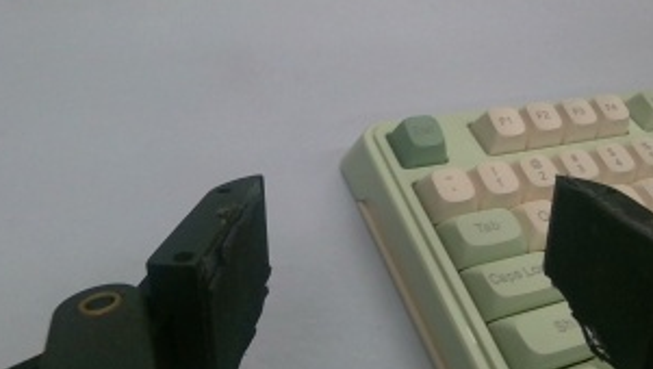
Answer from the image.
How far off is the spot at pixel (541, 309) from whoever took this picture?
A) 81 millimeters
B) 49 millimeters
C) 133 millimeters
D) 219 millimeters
C
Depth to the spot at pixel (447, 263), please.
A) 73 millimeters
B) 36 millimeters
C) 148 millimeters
C
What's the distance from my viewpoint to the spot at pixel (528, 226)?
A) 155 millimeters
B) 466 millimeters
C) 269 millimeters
A
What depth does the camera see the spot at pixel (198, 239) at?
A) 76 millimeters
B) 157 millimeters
A
